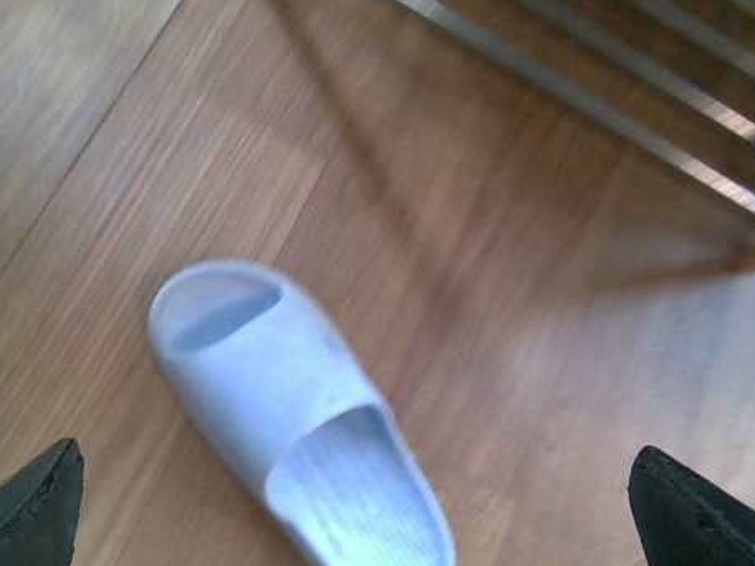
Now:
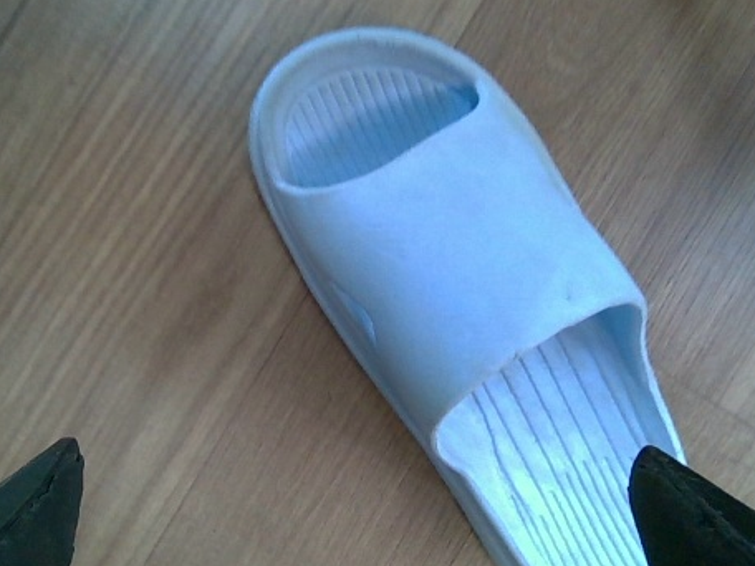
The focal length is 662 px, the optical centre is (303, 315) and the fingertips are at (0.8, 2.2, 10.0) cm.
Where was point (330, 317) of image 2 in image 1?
[203, 435]
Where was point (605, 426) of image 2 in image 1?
[389, 489]
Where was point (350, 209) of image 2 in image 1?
[205, 364]
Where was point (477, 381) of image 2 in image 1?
[282, 455]
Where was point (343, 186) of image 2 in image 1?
[202, 352]
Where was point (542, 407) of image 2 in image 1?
[345, 479]
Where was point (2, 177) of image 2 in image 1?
out of view
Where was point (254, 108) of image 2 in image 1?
[151, 311]
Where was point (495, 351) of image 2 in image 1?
[290, 435]
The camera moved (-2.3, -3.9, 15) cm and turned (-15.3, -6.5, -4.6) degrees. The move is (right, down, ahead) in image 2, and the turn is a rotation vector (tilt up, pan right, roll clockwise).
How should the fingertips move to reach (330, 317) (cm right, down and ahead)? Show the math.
In image 1: (203, 435)
Lens distortion: small
Corrected for the turn = (203, 435) rotated by (15.3, 6.5, 4.6) degrees = (278, 251)
Parallax in y = 251 - 317 = -66 px
Pixels from centre = 251 - 315 = -64 px
Depth = (focal length * move down - pixels from centre * move ahead) / parallax = (662 * (-3.9) - (-64) * 15) / (-66) = (-2581.8 - (-960)) / (-66) = -1621.8 / (-66) = 24.6 cm
Right of the camera = (x - centre x) * depth / focal length = (330 - 303) * 24.6 / 662 = 1.0 cm
Down from the camera = (y - centre y) * depth / focal length = (317 - 315) * 24.6 / 662 = 0.1 cm
From the fingertips = (right, down, depth) - fingertips = (1.0, 0.1, 24.6) - (0.8, 2.2, 10.0) = (0.2, -2.1, 14.6) cm
Would closing now pinch that exact spot? no
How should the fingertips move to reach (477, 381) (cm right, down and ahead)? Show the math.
In image 1: (282, 455)
Lens distortion: small
Corrected for the turn = (282, 455) rotated by (15.3, 6.5, 4.6) degrees = (353, 277)
Parallax in x = 353 - 477 = -124 px
Pixels from centre = 353 - 303 = 50 px
Depth = (focal length * move right - pixels from centre * move ahead) / parallax = (662 * (-2.3) - 50 * 15) / (-124) = (-1522.6 - 750) / (-124) = -2272.6 / (-124) = 18.3 cm
Right of the camera = (x - centre x) * depth / focal length = (477 - 303) * 18.3 / 662 = 4.8 cm
Down from the camera = (y - centre y) * depth / focal length = (381 - 315) * 18.3 / 662 = 1.8 cm
From the fingertips = (right, down, depth) - fingertips = (4.8, 1.8, 18.3) - (0.8, 2.2, 10.0) = (4.0, -0.4, 8.3) cm
Would closing now pinch that exact spot? no
